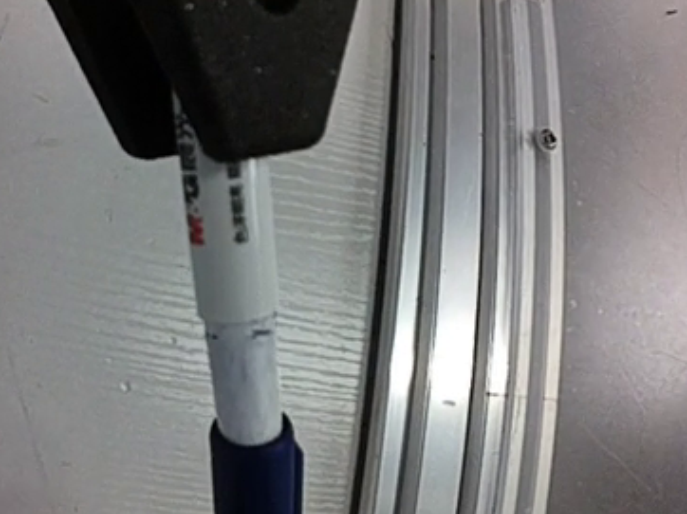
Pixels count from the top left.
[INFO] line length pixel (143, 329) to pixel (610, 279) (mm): 224
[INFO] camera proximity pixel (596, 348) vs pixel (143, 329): pixel (143, 329)
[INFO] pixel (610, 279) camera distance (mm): 308
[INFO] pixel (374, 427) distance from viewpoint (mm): 248
